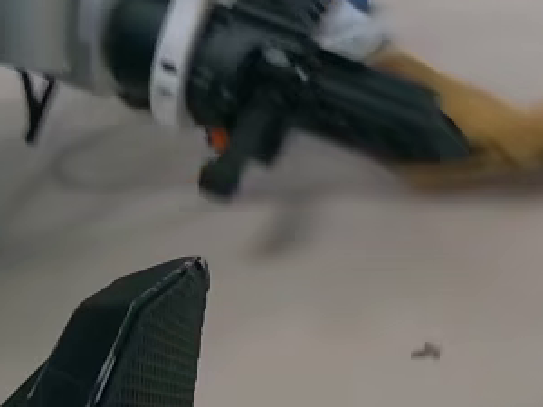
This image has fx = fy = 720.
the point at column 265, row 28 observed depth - 26.7 cm
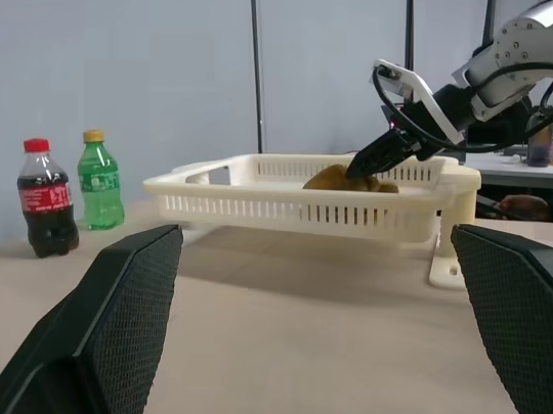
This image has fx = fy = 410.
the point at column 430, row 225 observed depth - 34.8 cm
